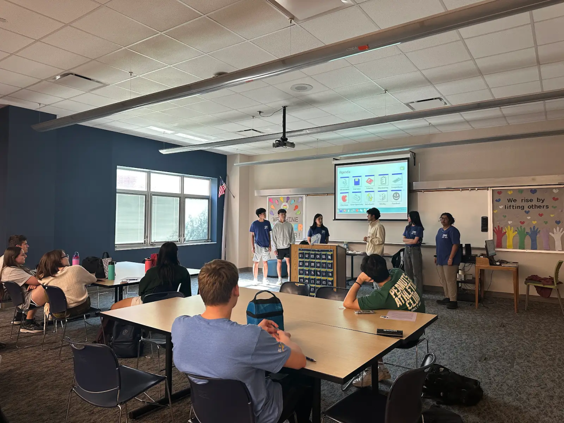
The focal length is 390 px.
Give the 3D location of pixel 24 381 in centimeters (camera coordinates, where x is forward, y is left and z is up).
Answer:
(354, 233, -153)

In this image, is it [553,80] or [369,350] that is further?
[553,80]

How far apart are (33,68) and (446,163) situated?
712cm

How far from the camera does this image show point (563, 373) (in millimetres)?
3695

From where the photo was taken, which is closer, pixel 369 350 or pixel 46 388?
pixel 369 350

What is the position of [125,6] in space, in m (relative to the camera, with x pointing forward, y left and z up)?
(3.35, 1.34, 1.75)

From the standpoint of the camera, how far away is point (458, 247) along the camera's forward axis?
21.7 feet

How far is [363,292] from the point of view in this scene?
25.3ft

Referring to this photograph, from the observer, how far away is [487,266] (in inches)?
249

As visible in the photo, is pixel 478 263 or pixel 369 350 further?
pixel 478 263

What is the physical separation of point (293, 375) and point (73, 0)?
11.2 ft

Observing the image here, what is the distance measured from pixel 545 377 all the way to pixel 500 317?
2313 millimetres

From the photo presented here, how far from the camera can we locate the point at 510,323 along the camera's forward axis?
18.0 feet

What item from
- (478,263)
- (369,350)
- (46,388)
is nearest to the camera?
(369,350)

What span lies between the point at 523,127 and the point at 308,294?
5685 mm

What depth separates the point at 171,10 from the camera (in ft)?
11.2

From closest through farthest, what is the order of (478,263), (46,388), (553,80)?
1. (46,388)
2. (553,80)
3. (478,263)

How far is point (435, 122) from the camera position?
7.12 m

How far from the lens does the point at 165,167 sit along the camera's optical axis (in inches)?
361

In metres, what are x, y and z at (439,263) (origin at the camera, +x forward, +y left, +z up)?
(6.77, -2.71, -0.90)

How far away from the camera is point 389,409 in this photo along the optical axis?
1775mm

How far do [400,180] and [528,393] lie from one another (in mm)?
5438

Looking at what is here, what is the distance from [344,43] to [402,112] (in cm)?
381
